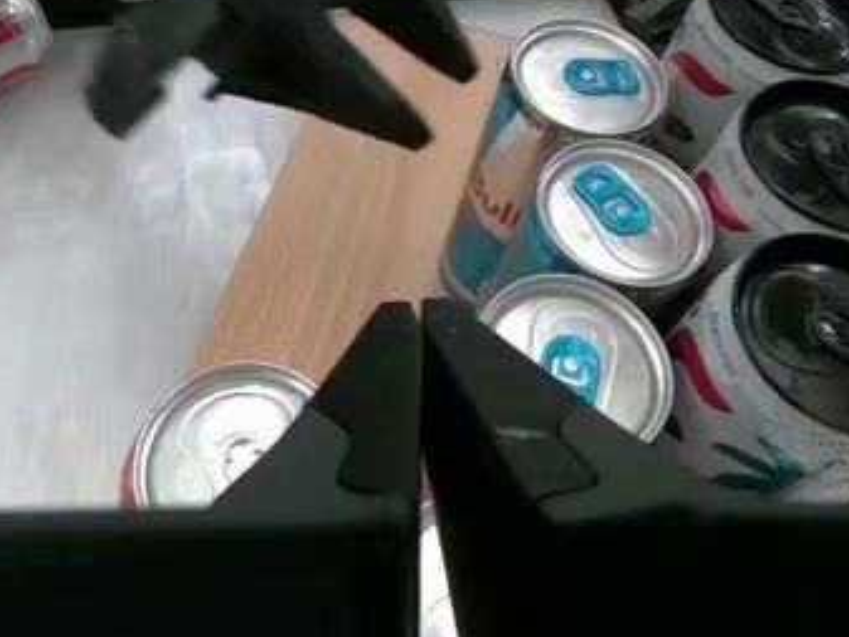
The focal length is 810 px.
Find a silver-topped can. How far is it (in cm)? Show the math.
Position in the image: (618, 222)
Edge pixels: (530, 213), (711, 231)
Apparent size = sqrt((711 - 530)**2 + (231 - 213)**2) = 182 px
True size ~ 5.0 cm
Distance = focal length * true size / apparent size = 810 * 5.0 / 182 = 22.3 cm
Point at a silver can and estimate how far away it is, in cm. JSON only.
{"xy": [583, 76], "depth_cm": 26.5}
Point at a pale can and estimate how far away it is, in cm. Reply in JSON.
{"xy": [814, 343], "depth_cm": 19.1}
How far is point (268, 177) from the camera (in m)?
0.448
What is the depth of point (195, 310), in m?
0.401
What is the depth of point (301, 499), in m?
0.059
